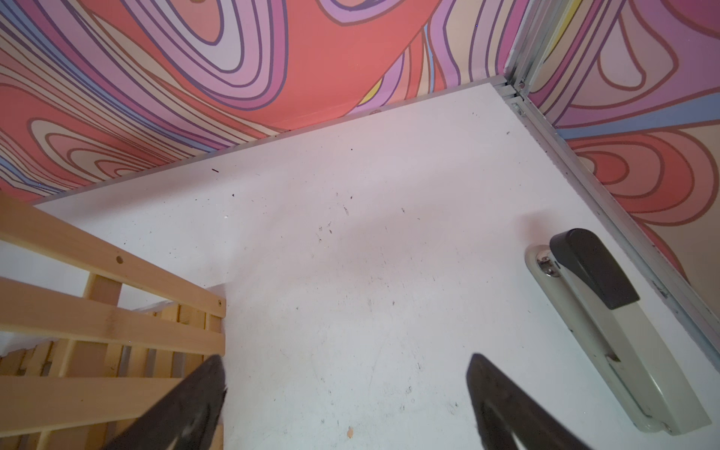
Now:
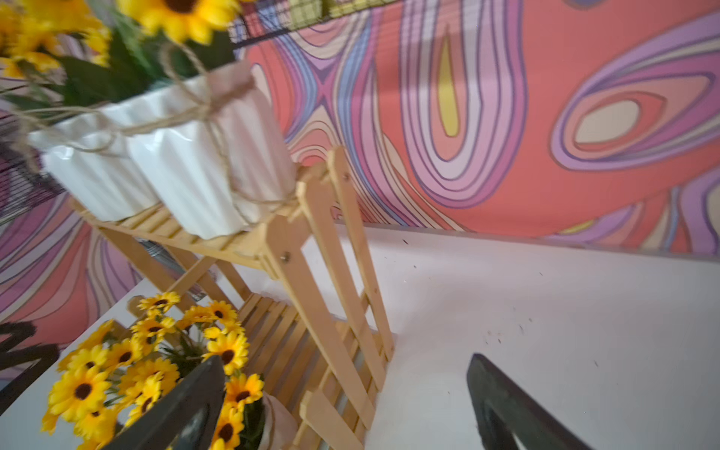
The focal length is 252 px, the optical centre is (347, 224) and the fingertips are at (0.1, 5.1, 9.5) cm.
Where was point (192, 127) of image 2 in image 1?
out of view
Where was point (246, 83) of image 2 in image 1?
out of view
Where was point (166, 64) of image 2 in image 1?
out of view
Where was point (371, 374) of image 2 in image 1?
[202, 354]
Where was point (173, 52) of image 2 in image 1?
out of view
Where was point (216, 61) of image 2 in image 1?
out of view
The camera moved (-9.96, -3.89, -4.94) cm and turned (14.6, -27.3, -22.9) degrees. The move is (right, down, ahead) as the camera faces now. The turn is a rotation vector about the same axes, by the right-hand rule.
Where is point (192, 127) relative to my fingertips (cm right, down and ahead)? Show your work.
In image 1: out of view, so can't triangulate
Depth by eye ≈ 12.5 cm
Right of the camera ≈ -7.7 cm
Down from the camera ≈ -4.5 cm
Offset = (right, down, depth) − fingertips = (-7.7, -4.5, 12.5) − (0.1, 5.1, 9.5) = (-7.8, -9.6, 3.0) cm
Between the fingers? no
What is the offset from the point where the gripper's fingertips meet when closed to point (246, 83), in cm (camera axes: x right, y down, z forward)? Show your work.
In image 1: out of view, so can't triangulate
Depth by eye ≈ 14.5 cm
Right of the camera ≈ -5.8 cm
Down from the camera ≈ -7.6 cm
Offset = (right, down, depth) − fingertips = (-5.8, -7.6, 14.5) − (0.1, 5.1, 9.5) = (-5.9, -12.7, 5.0) cm
Between the fingers? no
